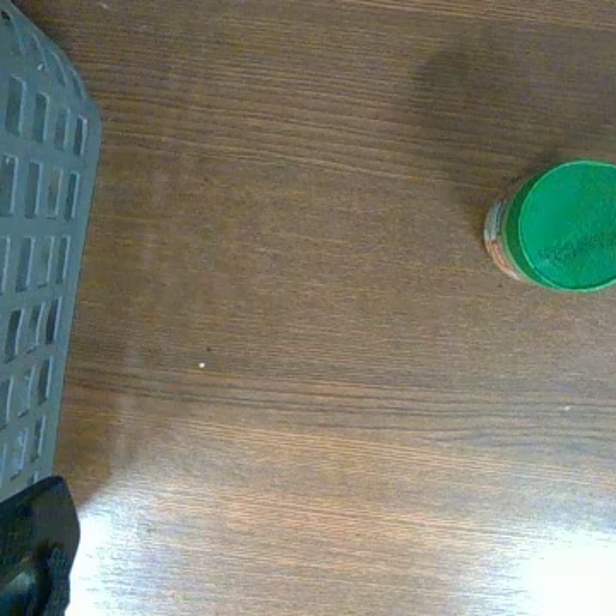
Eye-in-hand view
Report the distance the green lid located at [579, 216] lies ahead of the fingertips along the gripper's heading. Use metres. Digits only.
0.199
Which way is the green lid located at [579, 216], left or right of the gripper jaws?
right
